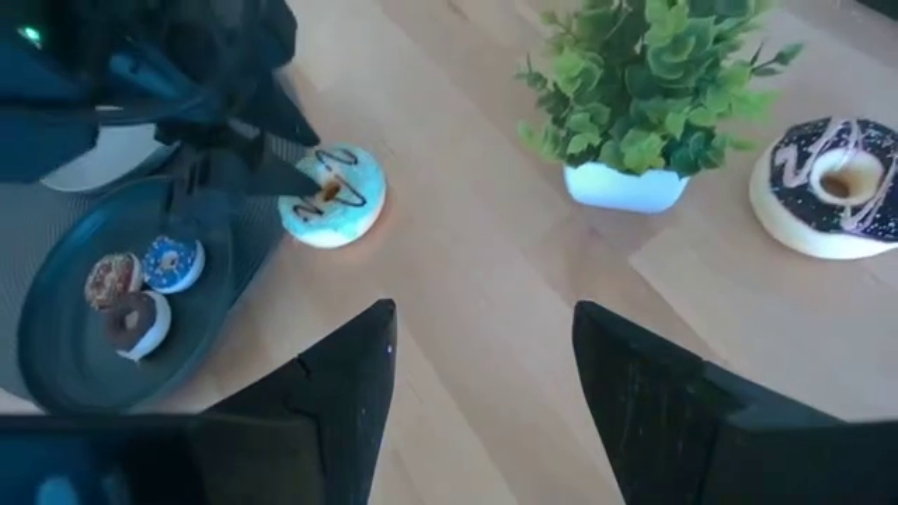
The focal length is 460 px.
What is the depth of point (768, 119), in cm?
29.2
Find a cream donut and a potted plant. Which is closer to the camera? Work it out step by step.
Cream donut: at (821, 188), depth ≈ 24.8 cm
Potted plant: at (640, 86), depth ≈ 19.6 cm
Depths: 19.6 < 24.8
Answer: potted plant
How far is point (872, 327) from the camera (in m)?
0.238
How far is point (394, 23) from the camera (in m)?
0.412
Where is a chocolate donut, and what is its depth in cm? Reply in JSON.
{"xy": [138, 314], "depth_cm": 33.2}
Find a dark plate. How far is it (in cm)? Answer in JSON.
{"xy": [82, 380], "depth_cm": 34.0}
